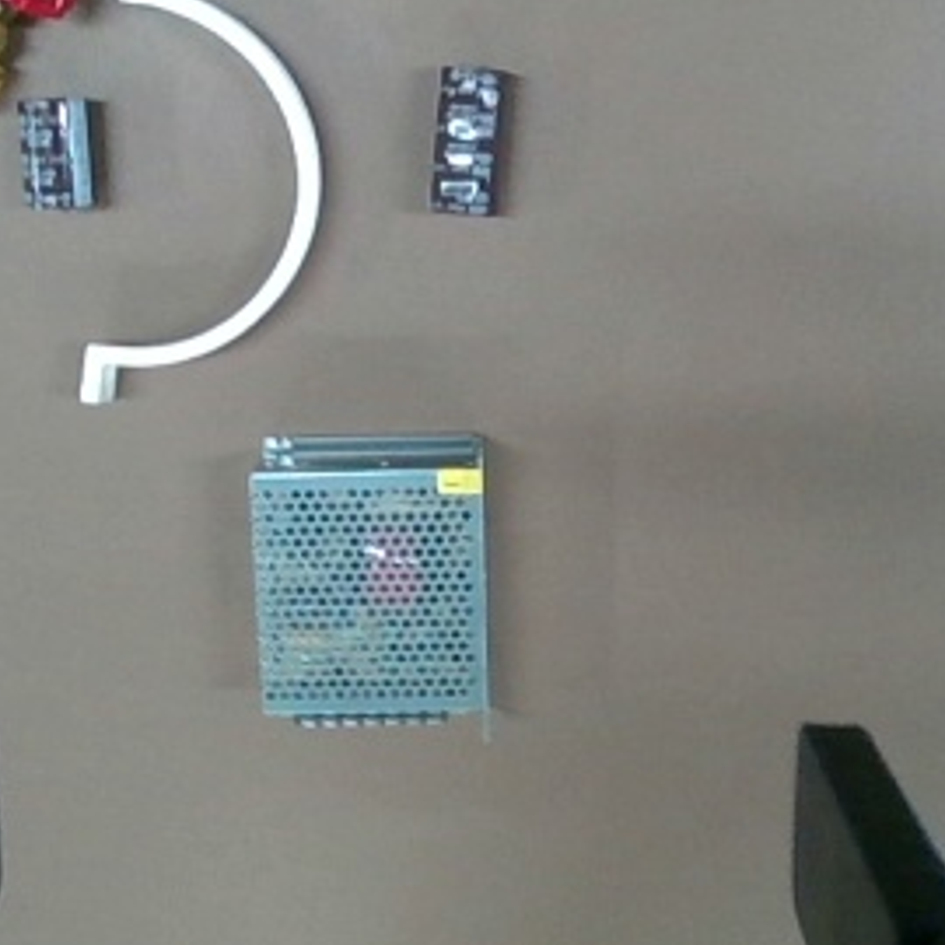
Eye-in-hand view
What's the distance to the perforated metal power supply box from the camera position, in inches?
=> 23
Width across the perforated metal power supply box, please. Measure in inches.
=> 4
